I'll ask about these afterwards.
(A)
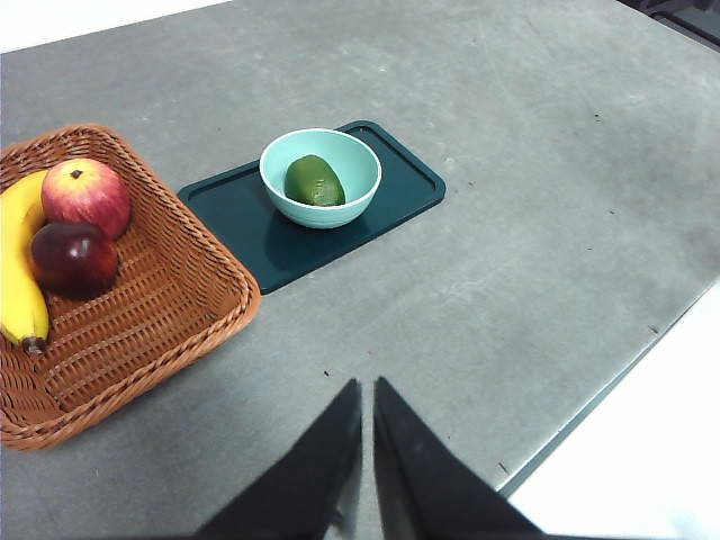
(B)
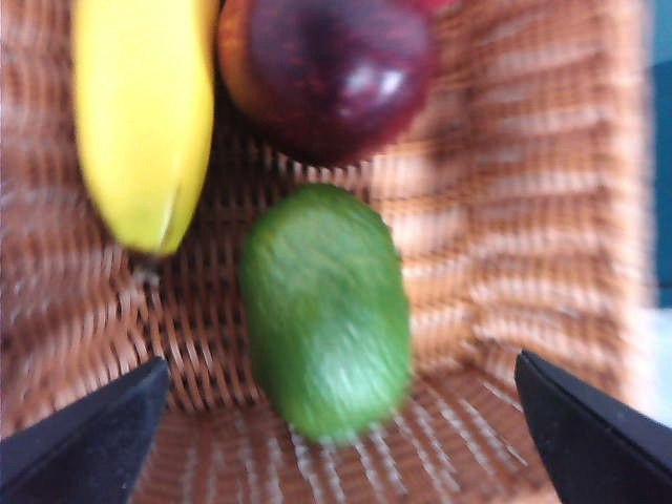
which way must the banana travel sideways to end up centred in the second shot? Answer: right
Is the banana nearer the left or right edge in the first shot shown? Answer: left
